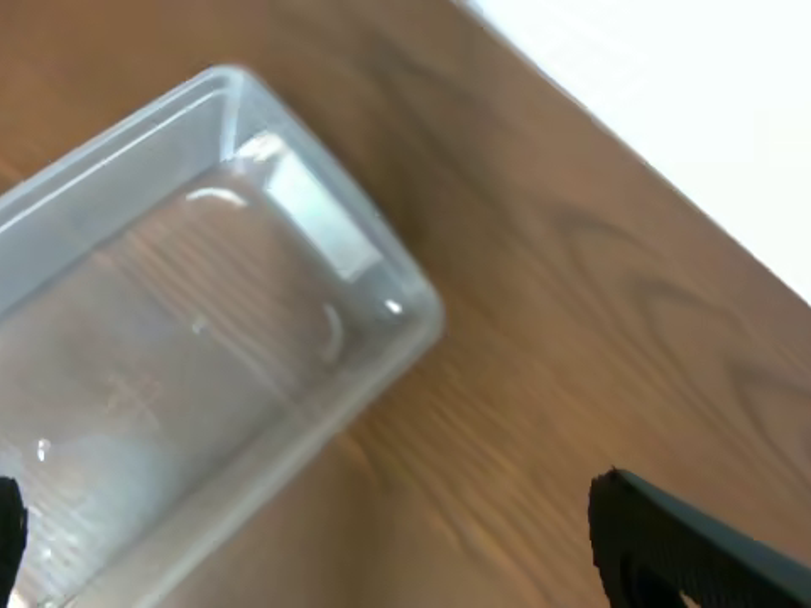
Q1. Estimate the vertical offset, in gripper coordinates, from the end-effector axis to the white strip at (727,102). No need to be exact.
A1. up: 3 centimetres

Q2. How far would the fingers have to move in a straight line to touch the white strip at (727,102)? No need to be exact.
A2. 44 centimetres

